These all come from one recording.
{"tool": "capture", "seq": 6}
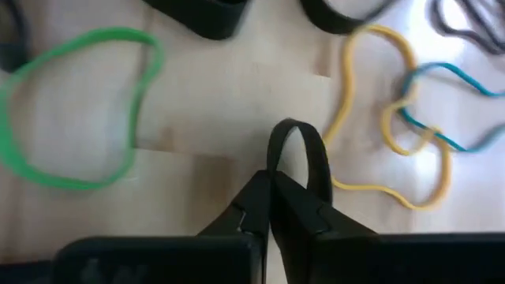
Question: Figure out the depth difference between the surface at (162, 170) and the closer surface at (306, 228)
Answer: 4.3 cm

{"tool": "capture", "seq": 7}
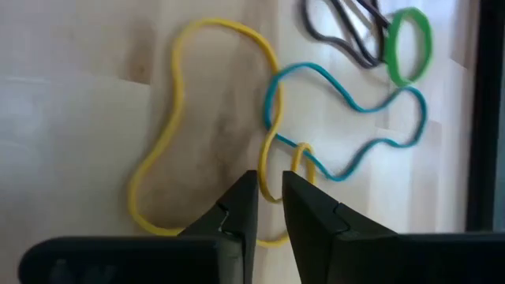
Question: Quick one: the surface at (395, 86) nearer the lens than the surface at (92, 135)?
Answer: no

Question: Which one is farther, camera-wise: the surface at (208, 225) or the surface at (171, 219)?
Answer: the surface at (171, 219)

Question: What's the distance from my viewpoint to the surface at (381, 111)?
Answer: 16.3 cm

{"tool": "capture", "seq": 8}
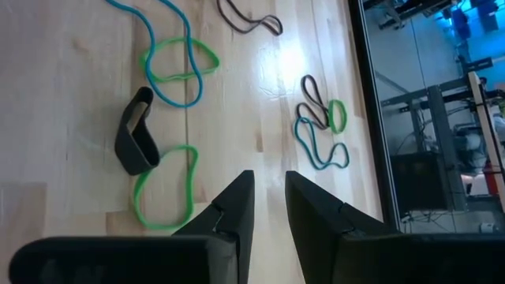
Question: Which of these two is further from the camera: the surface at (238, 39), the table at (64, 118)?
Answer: the surface at (238, 39)

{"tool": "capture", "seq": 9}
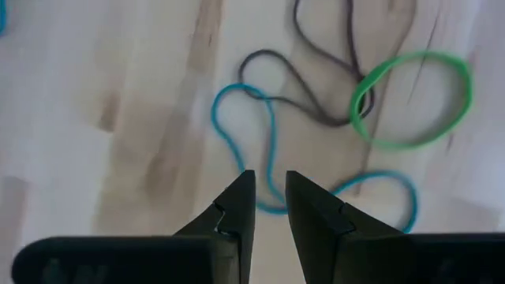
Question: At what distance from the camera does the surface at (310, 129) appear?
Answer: 14.2 cm

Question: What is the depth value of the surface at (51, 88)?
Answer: 15.2 cm

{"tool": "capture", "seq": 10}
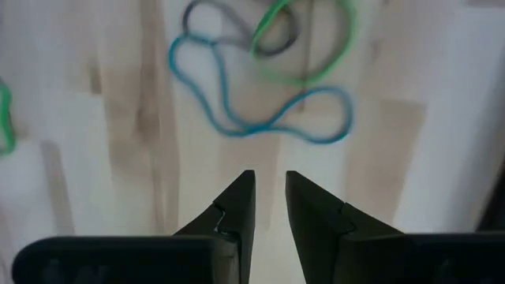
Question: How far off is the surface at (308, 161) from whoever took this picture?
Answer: 18.0 cm

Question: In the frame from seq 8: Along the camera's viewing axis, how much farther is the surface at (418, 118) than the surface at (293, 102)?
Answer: 248.9 cm

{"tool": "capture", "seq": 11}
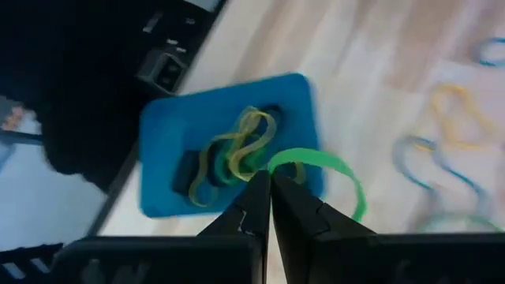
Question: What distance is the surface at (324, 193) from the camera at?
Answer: 27.7 cm

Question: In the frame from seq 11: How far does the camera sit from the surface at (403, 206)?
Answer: 25.4 cm

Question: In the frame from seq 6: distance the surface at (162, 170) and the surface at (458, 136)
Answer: 16.8 cm

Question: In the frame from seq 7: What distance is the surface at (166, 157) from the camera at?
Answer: 9.7 cm

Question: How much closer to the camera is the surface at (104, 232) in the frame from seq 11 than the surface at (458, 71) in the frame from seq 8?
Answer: 421.4 cm

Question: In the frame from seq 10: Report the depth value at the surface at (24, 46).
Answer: 18.6 cm

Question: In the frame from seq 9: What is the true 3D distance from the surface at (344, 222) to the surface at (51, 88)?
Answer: 17.5 cm

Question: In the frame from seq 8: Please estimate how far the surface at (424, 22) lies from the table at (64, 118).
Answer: 532.1 cm

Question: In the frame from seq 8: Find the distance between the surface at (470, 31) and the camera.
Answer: 380.9 cm

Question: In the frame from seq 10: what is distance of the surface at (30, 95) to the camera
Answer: 19.8 cm

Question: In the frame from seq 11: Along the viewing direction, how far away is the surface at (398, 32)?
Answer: 29.5 cm

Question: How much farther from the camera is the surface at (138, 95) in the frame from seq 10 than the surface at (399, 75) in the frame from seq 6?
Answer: 4.3 cm

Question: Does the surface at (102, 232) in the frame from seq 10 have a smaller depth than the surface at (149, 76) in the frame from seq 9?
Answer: no

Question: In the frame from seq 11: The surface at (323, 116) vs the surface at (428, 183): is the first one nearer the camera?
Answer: no

